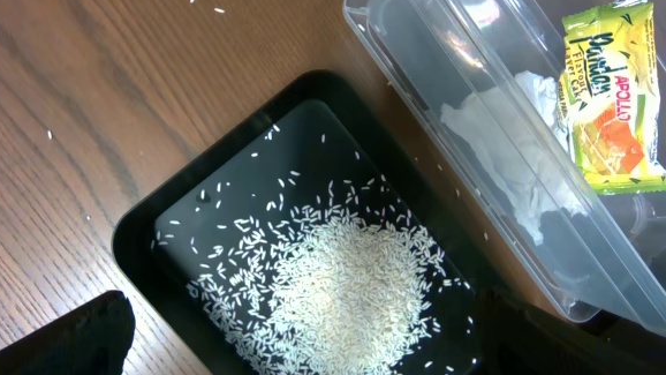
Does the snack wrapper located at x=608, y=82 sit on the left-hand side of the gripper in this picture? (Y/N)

N.

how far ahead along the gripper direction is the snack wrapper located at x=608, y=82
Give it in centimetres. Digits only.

18.7

